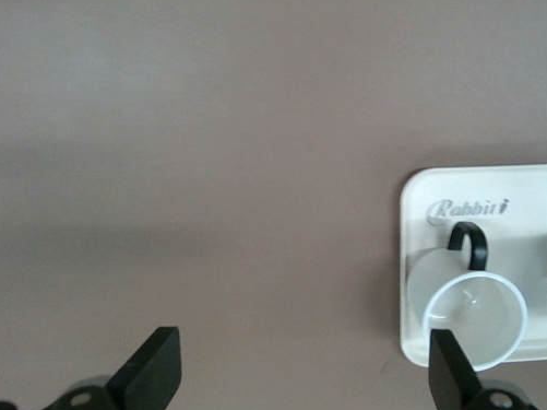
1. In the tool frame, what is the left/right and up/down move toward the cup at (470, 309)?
right 162 millimeters and down 93 millimeters
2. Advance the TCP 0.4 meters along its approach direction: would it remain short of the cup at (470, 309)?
no
